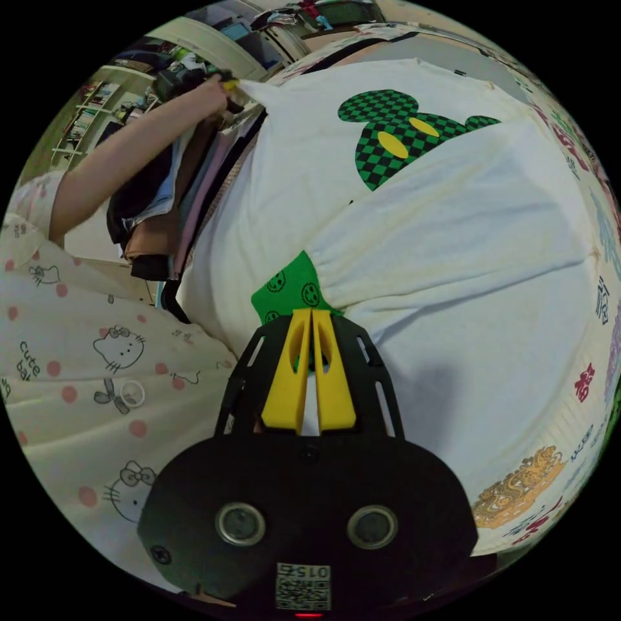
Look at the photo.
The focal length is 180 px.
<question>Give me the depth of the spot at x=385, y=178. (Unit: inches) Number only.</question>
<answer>9.3</answer>
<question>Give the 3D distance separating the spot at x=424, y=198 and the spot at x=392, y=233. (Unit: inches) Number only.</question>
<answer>3.1</answer>
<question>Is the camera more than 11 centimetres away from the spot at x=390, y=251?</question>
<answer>yes</answer>
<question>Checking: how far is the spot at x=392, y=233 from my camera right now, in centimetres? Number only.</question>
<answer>22.3</answer>
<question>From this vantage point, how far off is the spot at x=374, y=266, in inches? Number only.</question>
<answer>9.5</answer>
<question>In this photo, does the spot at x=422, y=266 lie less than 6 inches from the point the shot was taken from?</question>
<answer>no</answer>
